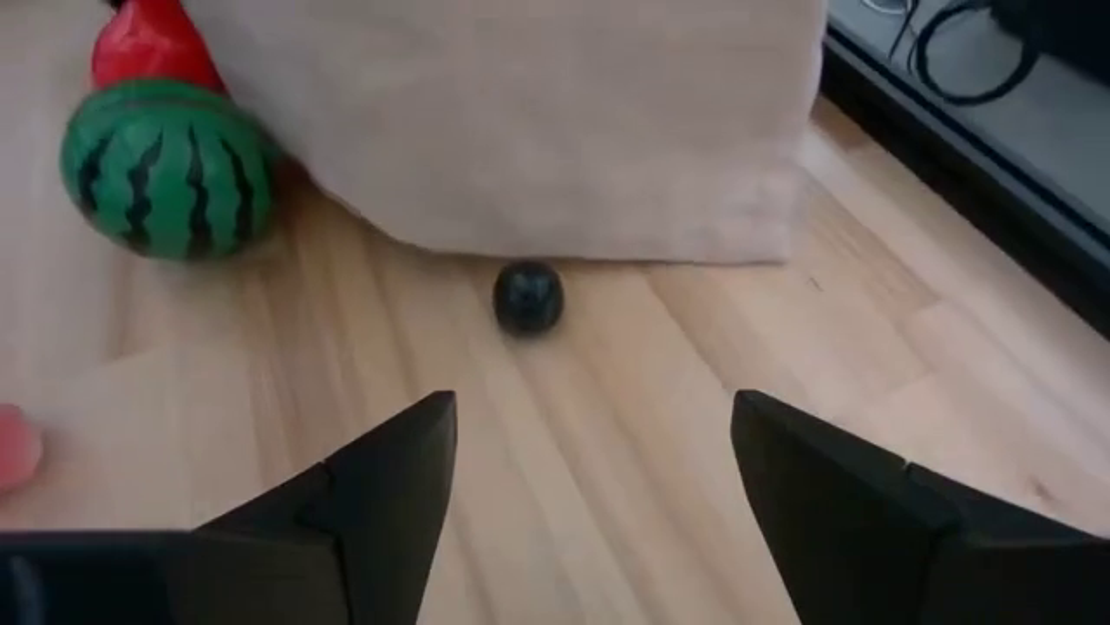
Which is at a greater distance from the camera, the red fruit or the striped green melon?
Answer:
The red fruit.
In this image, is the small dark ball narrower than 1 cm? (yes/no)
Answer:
No.
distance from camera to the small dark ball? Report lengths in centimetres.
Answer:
Approx. 18.9 cm.
